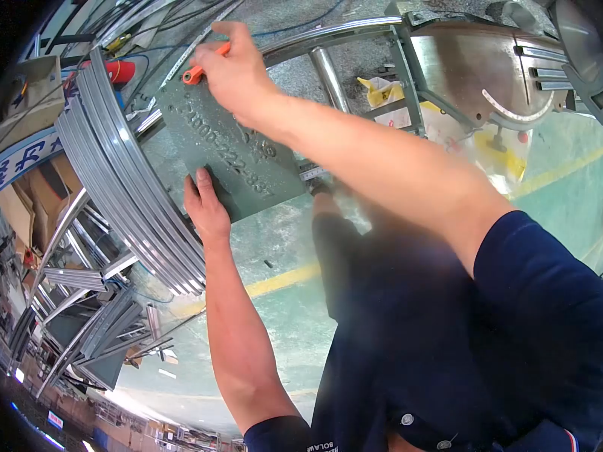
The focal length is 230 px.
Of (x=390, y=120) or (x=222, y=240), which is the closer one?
(x=222, y=240)

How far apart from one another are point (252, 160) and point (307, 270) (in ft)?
4.185

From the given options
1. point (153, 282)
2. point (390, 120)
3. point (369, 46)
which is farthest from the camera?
point (153, 282)

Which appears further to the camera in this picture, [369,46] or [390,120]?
[390,120]

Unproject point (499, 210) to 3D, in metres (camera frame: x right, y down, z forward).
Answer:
(0.200, -0.019, 0.172)

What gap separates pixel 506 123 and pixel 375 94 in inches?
13.58

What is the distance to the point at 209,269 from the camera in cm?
35.5

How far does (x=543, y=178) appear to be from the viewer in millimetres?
1140

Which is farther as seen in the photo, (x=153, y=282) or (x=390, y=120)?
(x=153, y=282)

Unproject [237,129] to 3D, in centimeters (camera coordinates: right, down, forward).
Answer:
(-9.9, -14.5, 32.0)

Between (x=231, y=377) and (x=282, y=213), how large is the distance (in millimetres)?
1065

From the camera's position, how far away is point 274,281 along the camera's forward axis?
150.3 cm

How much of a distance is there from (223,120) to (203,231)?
18.0 cm

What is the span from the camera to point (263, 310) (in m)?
1.636

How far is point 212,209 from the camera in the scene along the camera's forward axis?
0.352 m

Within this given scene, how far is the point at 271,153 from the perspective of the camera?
1.123 ft

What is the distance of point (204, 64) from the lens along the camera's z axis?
0.614ft

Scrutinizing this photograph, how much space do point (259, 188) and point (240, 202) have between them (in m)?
0.041

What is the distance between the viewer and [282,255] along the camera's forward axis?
141.3 centimetres

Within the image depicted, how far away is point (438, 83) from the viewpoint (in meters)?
0.322

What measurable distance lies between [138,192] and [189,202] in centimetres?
15.9

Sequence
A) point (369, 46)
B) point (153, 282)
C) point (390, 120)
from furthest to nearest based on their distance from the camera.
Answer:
point (153, 282)
point (390, 120)
point (369, 46)

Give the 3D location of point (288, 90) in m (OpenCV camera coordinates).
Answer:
(-0.074, -0.627, 0.946)
